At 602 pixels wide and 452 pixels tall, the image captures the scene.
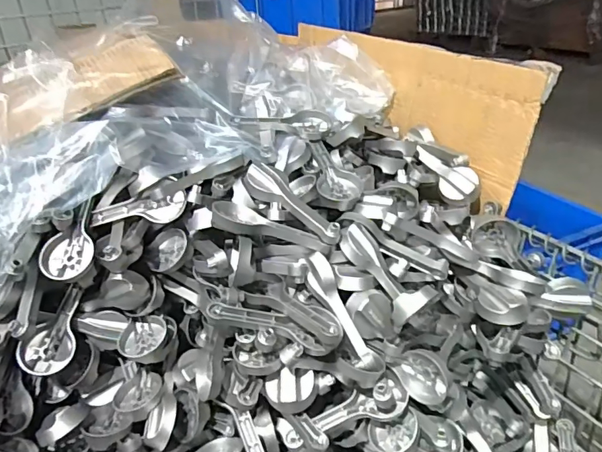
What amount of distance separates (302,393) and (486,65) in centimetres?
50.1

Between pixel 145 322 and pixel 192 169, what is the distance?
0.670ft

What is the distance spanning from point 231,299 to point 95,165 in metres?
0.220

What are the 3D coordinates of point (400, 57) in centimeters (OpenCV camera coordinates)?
(16.4, -28.0, 77.6)

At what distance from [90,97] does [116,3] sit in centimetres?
48.0

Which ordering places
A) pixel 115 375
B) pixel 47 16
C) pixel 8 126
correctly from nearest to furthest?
1. pixel 8 126
2. pixel 115 375
3. pixel 47 16

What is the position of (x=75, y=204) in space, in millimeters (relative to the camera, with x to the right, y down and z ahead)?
(-257, -25, 534)

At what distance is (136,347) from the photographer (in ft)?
1.900

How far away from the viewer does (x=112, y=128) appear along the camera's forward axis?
1.767 ft

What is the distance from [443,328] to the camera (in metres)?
0.621

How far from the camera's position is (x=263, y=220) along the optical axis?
55.3cm

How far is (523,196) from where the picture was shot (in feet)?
3.813

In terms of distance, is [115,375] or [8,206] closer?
[8,206]

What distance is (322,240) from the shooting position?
0.542 meters

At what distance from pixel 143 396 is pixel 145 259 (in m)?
0.161

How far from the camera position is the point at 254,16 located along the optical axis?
0.872 metres

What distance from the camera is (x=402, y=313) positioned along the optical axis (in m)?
0.495

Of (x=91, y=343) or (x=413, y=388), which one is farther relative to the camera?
(x=91, y=343)

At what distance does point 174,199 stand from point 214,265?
0.125 meters

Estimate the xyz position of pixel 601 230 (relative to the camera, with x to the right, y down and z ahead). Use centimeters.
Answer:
(63.7, 1.0, 101.7)

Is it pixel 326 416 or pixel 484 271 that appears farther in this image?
pixel 484 271

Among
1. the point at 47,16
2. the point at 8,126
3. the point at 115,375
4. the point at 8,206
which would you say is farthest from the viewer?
the point at 47,16

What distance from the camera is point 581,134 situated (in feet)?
7.056
